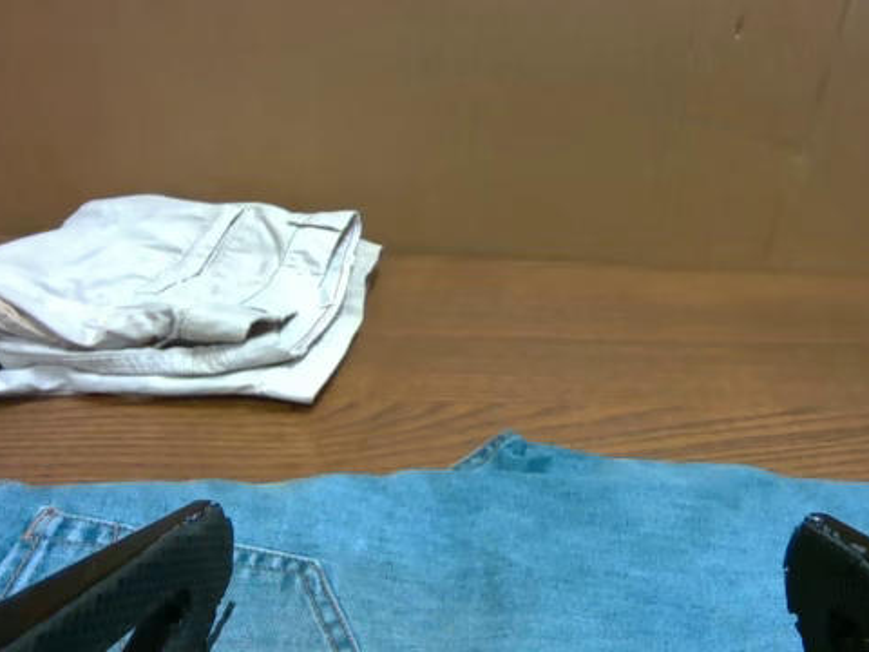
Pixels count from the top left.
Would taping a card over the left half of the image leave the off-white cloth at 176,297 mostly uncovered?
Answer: no
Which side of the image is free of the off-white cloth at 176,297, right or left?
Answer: right
